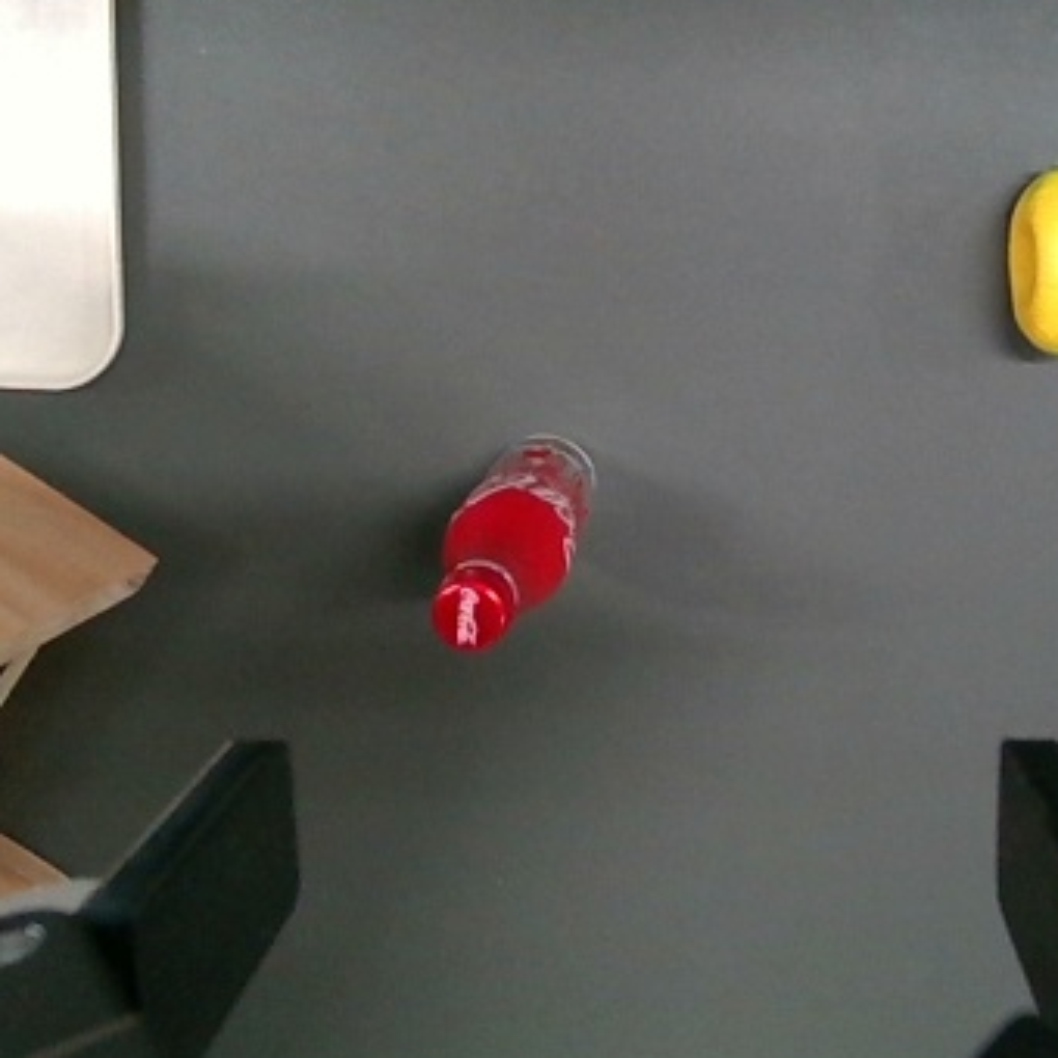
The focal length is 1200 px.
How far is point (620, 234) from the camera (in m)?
0.591
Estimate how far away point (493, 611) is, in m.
0.424
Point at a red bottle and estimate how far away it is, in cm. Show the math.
Position in the image: (511, 536)
Edges: (449, 524), (571, 562)
Apparent size = sqrt((571 - 449)^2 + (562 - 524)^2) = 128 px
Physical size ≈ 5.2 cm
Depth = focal length * physical size / apparent size = 1200 * 5.2 / 128 = 48.8 cm
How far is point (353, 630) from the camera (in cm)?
61.9
